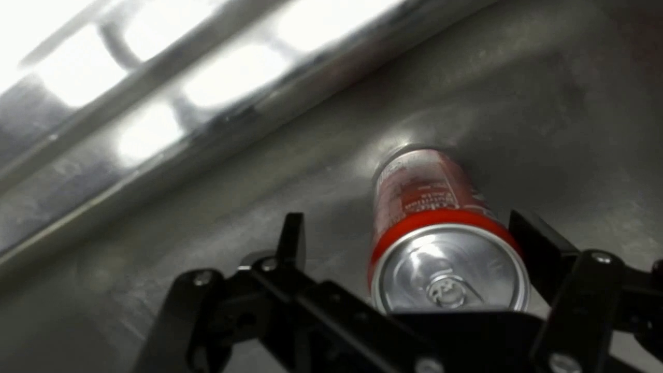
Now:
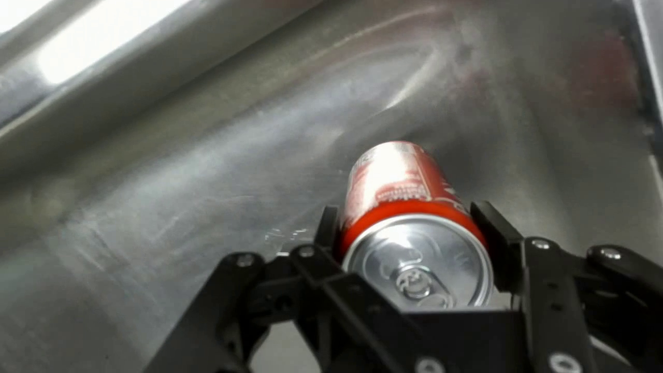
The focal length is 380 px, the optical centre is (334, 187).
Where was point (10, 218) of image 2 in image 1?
[54, 292]
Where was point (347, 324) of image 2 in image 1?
on the gripper
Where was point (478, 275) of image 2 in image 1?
moved
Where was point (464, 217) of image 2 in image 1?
moved
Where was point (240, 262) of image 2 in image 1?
on the gripper
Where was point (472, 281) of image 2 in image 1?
moved
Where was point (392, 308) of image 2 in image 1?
on the gripper
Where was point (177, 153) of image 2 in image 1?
[235, 215]
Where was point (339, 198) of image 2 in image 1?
hidden
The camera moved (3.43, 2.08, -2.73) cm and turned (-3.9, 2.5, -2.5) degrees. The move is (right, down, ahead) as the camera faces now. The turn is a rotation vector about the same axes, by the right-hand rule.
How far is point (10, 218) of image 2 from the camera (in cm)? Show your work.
Same point in image 1: (54, 292)
Lens distortion: small
Without the rotation = (54, 292) rotated by (3.9, -2.5, 2.5) degrees = (28, 255)
Disparity in y = 255 − 218 = 37 px
Pixels from centre = 255 − 187 = 68 px
Depth = (focal length × move down − pixels from centre × move ahead) / disparity = (380 × 2.08 − 68 × (-2.73)) / 37 = (790.4 − (-185.64)) / 37 = 976.04 / 37 = 26.4 cm
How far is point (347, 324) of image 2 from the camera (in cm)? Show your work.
Same point in image 1: it moves with the camera, so can't triangulate
Estimated depth ≈ 8.6 cm
